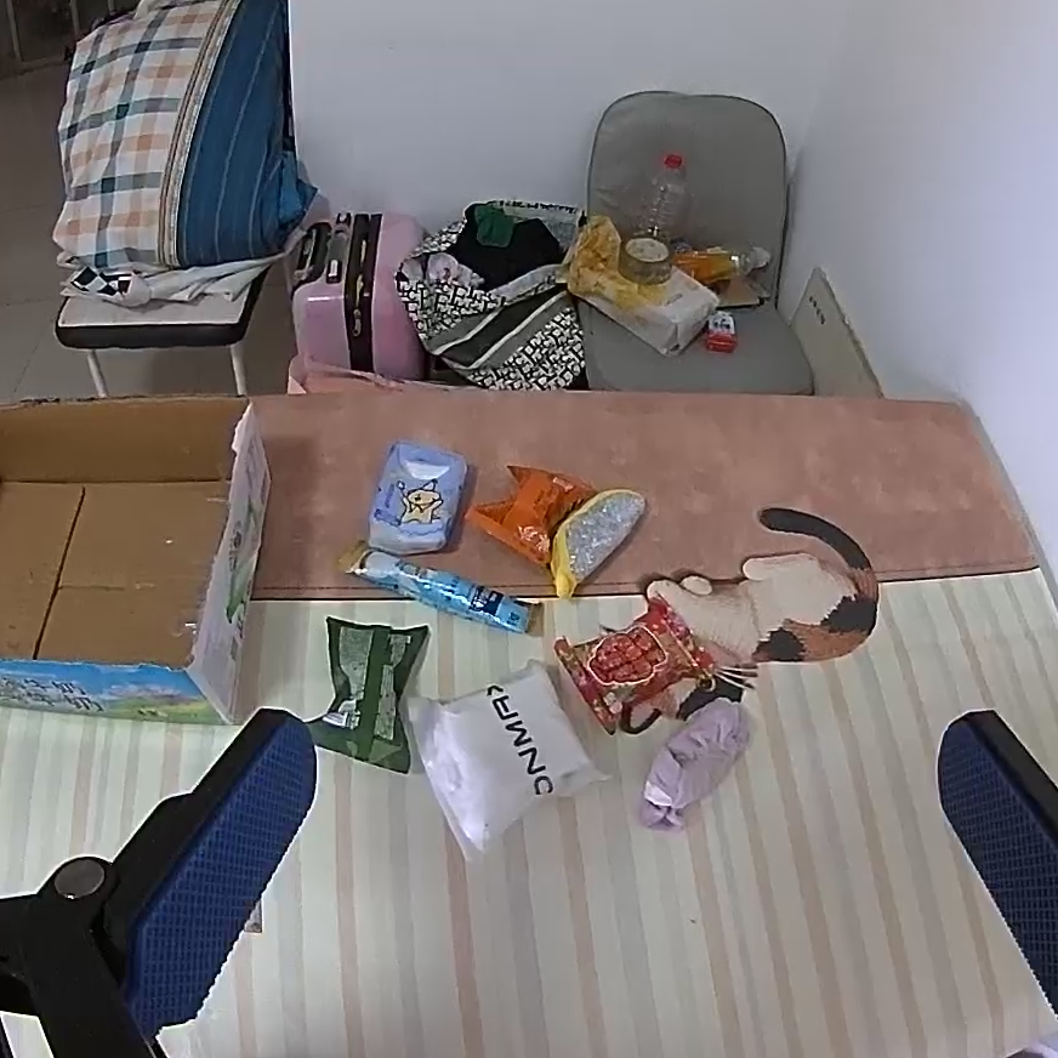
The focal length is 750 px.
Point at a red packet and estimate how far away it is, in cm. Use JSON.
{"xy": [638, 667], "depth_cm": 58.5}
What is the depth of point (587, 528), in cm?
65.9
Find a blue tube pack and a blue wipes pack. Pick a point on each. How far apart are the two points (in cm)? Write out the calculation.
Blue tube pack: at (451, 589), depth ≈ 61.1 cm
Blue wipes pack: at (415, 496), depth ≈ 65.2 cm
Offset across the image ≈ 8.8 cm
Depth offset = 65.2 - 61.1 = 4.1 cm
Distance = sqrt(offset across the image^2 + depth offset^2) = sqrt(8.8^2 + 4.1^2) = 9.7 cm
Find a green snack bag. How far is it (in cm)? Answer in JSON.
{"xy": [369, 690], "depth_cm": 52.1}
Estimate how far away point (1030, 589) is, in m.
0.747
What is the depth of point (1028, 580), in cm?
75.7
